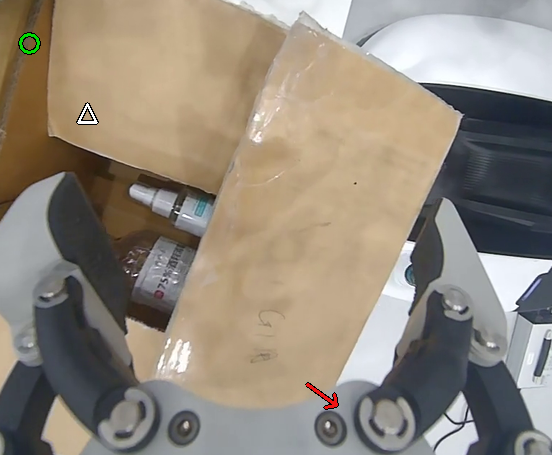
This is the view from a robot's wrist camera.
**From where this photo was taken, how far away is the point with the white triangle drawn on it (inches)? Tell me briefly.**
Maybe 8 in.

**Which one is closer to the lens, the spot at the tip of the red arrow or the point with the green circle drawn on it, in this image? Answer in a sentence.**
It looks like the spot at the tip of the red arrow is nearer.

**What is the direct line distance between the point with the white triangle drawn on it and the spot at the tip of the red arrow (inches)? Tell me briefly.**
Looks like 9 in.

